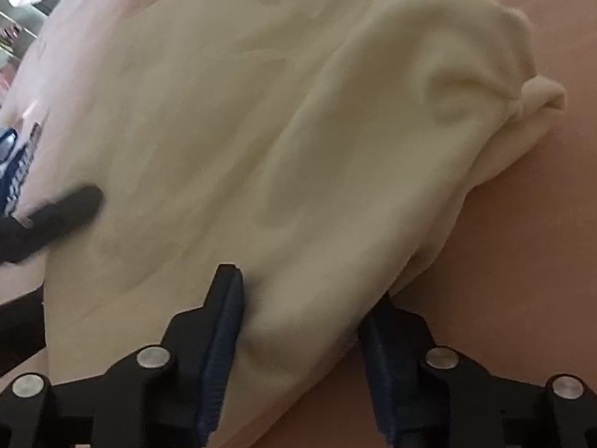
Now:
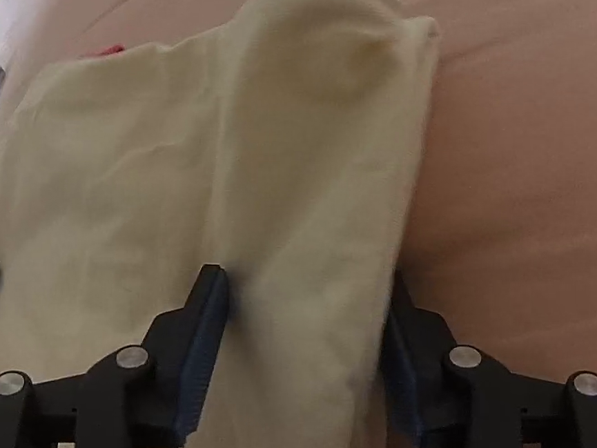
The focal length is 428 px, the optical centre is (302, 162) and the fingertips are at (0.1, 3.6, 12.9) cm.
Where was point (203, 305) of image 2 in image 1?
[221, 305]
